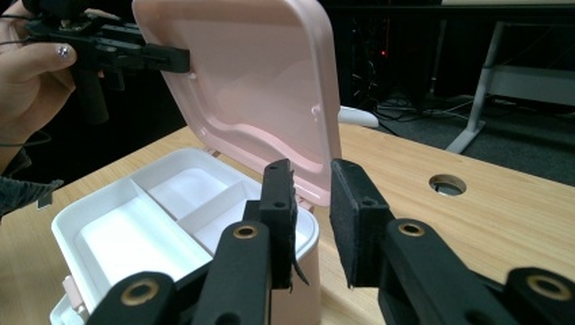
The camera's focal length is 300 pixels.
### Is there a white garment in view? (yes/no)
No.

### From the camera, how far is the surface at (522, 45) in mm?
1548 mm, roughly.

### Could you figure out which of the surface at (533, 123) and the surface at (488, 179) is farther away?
Probably the surface at (533, 123).

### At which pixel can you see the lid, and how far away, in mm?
(251, 81), 257 mm

